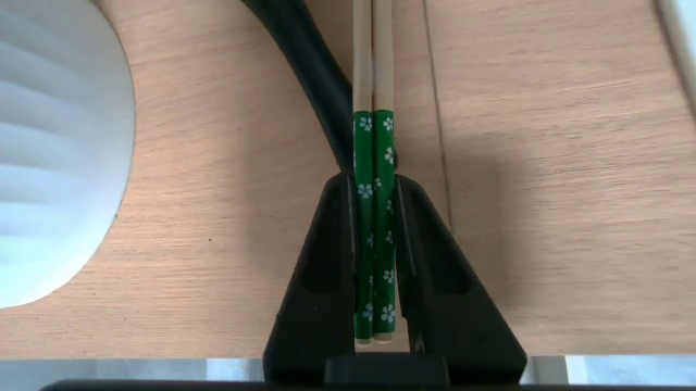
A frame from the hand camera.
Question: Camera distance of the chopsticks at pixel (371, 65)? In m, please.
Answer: 0.127 m

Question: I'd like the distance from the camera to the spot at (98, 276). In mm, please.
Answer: 187 mm

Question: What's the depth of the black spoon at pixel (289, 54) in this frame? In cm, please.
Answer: 14.5 cm

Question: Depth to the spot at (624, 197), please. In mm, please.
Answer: 135 mm

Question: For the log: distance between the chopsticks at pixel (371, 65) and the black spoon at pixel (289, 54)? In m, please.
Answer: 0.038 m

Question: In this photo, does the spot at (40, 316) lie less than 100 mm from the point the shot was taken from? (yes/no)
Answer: No

